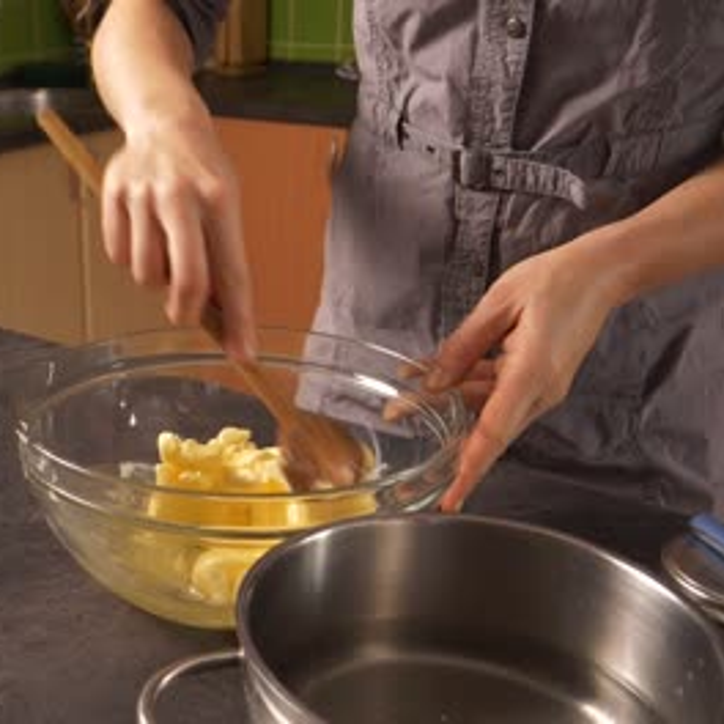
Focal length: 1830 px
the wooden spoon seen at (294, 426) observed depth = 1.104 m
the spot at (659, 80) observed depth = 1.297 m
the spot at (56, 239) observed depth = 2.742 m
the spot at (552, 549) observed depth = 0.928 m
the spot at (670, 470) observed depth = 1.355 m
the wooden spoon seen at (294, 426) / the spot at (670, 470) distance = 0.393 m
